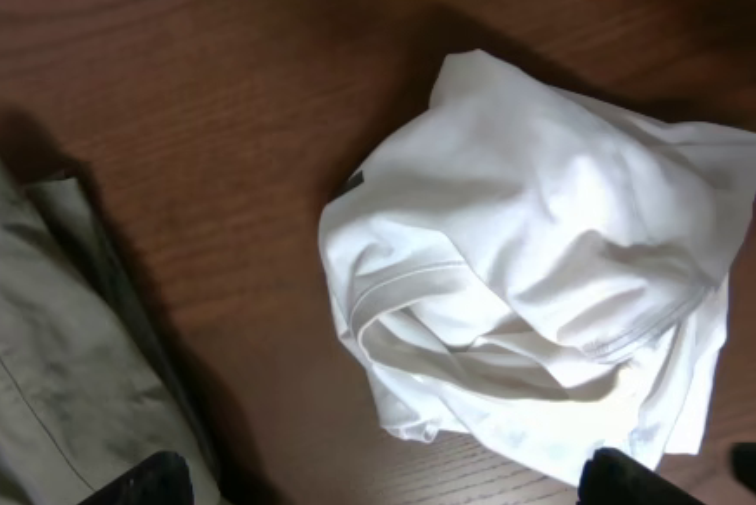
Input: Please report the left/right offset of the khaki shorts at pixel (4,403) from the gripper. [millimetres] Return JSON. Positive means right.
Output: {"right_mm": -188}
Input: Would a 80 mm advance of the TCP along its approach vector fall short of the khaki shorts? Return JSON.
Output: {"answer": true}
